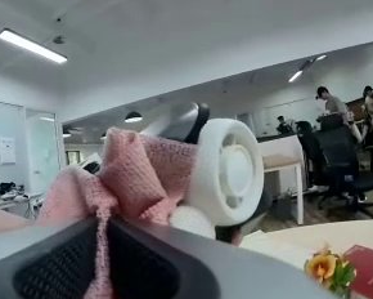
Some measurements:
Please tell me whether the point at (130, 119) or the cloth located at (122, 174) is farther from the camera.

The point at (130, 119)

Give me the range from the camera to the point at (254, 48). Use meters. No need to be exact.

Approximately 3.2 m

Estimate the camera's range to the point at (3, 171). Use meters. No need to be exact.

Approximately 2.2 m

Looking at this photo, what's the depth of the point at (74, 57), in meters? No need to be exact.

Approximately 3.4 m

What's the depth to the point at (74, 134), in meters? No need to be exact.

Approximately 5.0 m

Check: the point at (70, 133) nearer than 9 m to camera? (Y/N)

Y

Estimate how far from the lens the point at (275, 78) is. Use meters. No need to be exact.

Approximately 5.5 m

